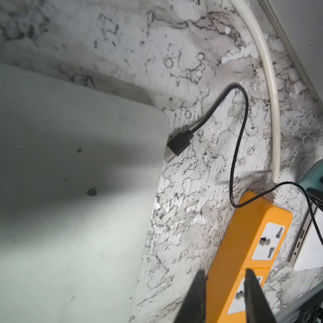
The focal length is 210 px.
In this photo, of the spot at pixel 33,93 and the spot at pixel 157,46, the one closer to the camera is the spot at pixel 33,93.
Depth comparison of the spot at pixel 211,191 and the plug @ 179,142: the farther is the spot at pixel 211,191.
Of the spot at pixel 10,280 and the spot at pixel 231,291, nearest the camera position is the spot at pixel 10,280.
